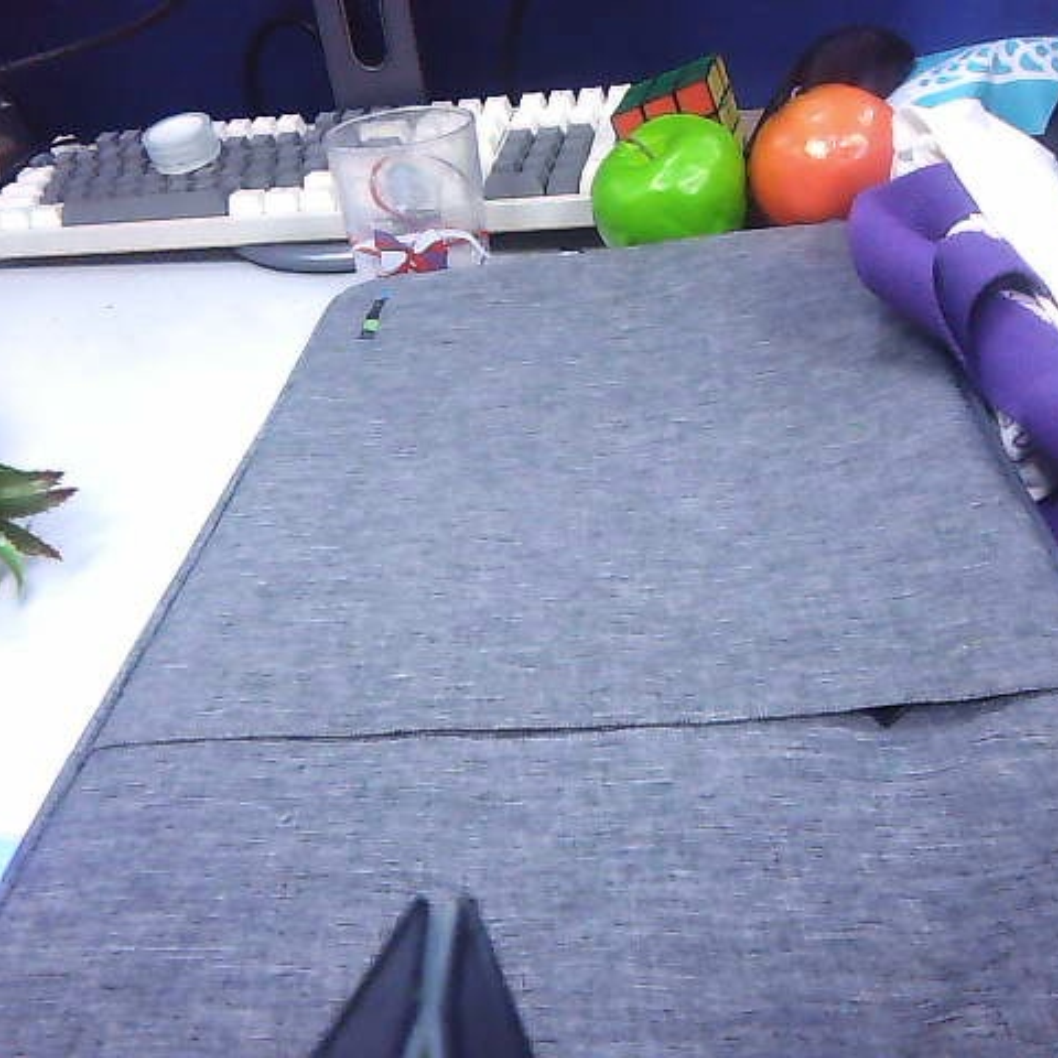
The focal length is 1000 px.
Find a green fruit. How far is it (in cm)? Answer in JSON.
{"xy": [671, 179], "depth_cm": 51.0}
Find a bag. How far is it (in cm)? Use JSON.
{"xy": [633, 574], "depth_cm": 32.0}
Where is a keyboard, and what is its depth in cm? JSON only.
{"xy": [261, 179], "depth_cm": 65.8}
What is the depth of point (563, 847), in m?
0.24
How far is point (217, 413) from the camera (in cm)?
48.9
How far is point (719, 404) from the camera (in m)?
0.39
